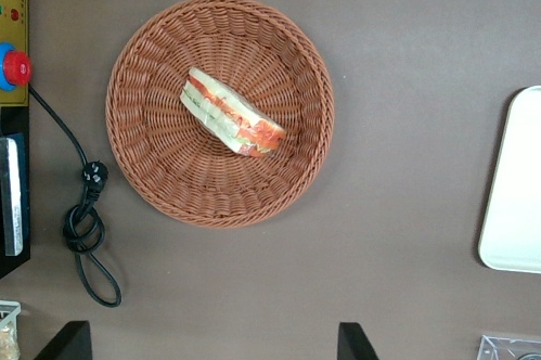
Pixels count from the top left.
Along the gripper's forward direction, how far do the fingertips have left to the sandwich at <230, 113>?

33.7cm

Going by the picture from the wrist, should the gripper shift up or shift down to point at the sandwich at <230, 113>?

up

